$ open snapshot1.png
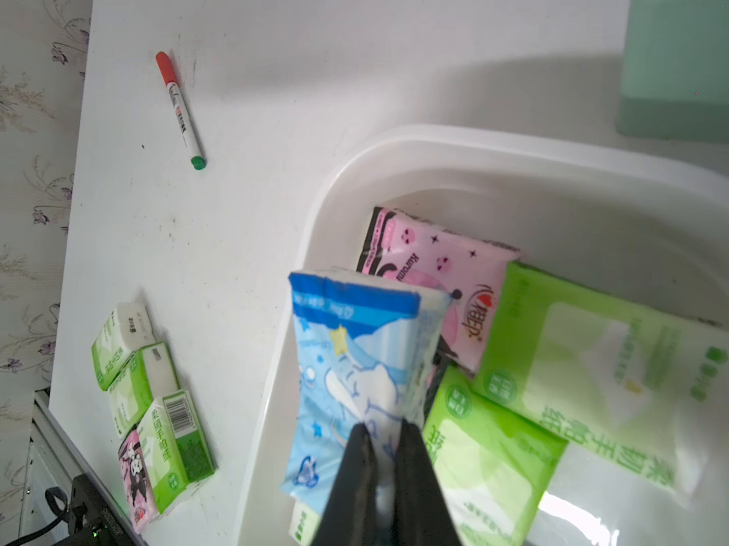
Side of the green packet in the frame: right.
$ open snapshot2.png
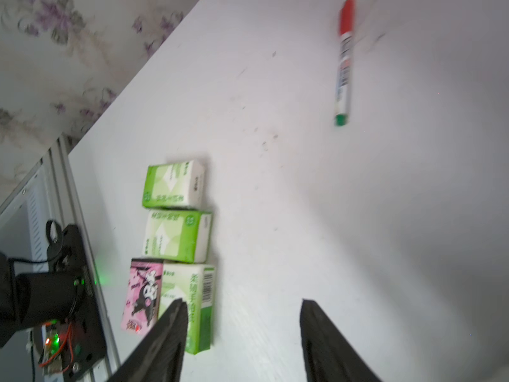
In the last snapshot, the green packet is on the left.
